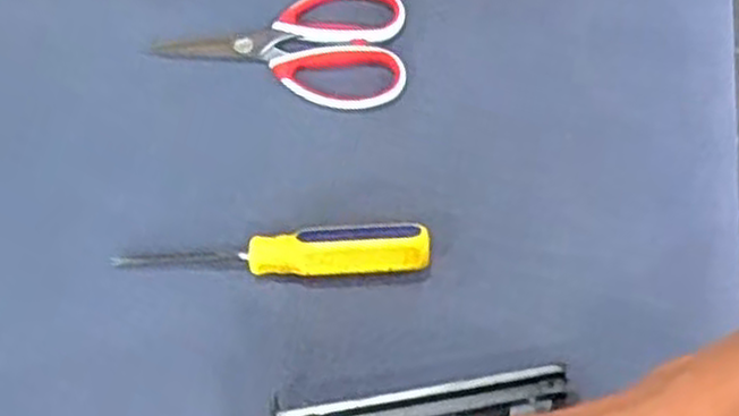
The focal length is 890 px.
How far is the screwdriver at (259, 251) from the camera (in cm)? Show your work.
Edges: (112, 264), (432, 248)
Real size across the view ≈ 20.4 cm
Size in the image = √((432 - 112)² + (264 - 248)²) = 320 px
Depth = focal length · real size / size in the image = 890 · 20.4 / 320 = 56.7 cm
